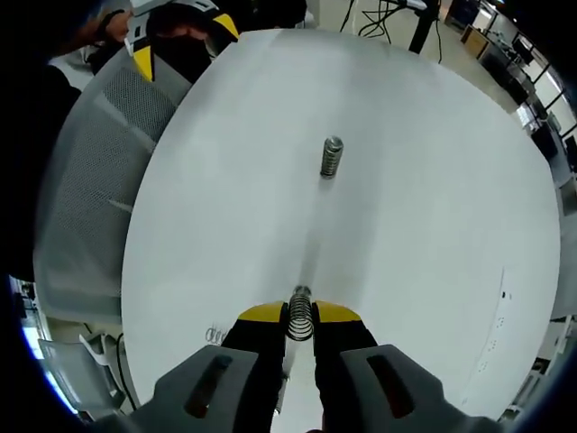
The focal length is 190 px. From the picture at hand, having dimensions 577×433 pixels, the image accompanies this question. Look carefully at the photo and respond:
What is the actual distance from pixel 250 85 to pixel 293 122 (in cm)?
10.9

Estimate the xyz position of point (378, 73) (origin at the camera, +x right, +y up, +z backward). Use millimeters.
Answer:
(134, 243, -225)

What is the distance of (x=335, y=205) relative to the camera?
0.610 ft

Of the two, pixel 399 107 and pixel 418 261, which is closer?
pixel 418 261

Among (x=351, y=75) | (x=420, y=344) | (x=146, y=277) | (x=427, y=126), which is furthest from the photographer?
(x=351, y=75)

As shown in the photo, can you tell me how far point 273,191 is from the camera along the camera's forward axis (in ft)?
0.629

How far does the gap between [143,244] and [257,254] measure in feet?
0.531

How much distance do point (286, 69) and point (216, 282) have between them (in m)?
0.312

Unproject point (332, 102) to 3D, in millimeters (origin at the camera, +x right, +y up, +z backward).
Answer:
(46, 154, -212)

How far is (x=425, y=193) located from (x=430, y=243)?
5.7cm

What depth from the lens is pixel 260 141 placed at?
0.671 feet

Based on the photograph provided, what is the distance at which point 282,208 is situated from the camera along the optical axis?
188 millimetres

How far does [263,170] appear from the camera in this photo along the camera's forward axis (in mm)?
197

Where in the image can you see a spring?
[299, 317]

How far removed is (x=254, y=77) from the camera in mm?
231

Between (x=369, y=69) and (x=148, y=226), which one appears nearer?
(x=148, y=226)

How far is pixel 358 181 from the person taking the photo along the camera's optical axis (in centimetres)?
18.9

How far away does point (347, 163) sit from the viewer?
0.194 metres
